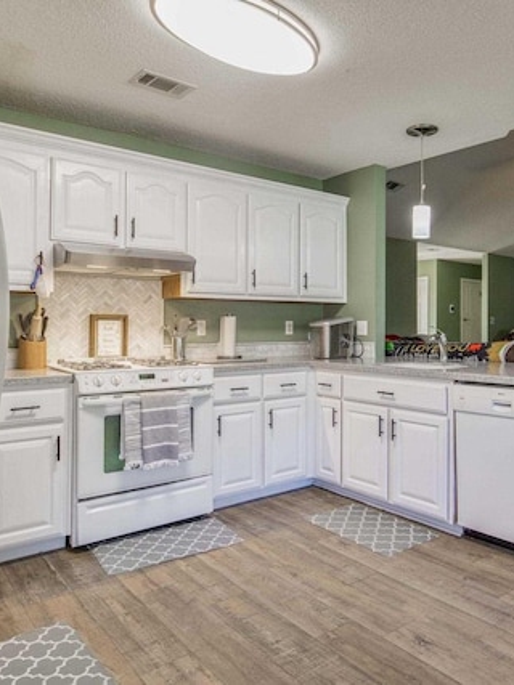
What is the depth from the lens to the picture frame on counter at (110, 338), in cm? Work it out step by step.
Edges: (108, 314), (108, 357)
Actual size across the line of sight ≈ 27.3 cm
Apparent size = 357 − 314 = 43 px
Focal length ≈ 560 px
Distance = focal length × actual size / apparent size = 560 × 27.3 / 43 = 355.5 cm
